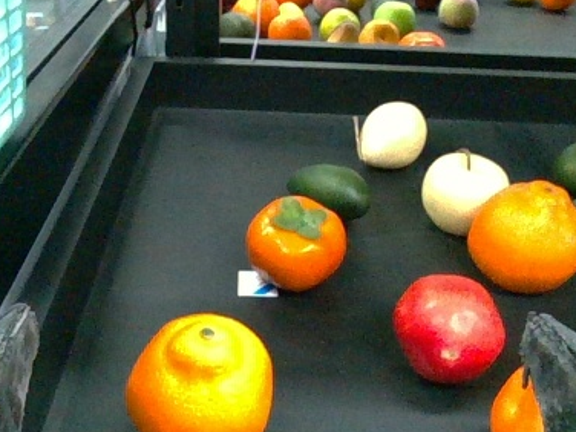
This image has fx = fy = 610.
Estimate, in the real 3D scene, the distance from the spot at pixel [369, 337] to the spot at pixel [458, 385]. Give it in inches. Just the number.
3.3
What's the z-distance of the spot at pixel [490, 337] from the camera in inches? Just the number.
19.1
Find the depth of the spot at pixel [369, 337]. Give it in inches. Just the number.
21.7
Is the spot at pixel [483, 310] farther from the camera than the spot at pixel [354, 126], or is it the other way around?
spot at pixel [354, 126]
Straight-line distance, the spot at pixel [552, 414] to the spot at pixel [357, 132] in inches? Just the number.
30.7
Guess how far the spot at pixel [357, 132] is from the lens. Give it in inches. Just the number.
33.9
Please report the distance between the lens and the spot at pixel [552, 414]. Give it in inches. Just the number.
3.8
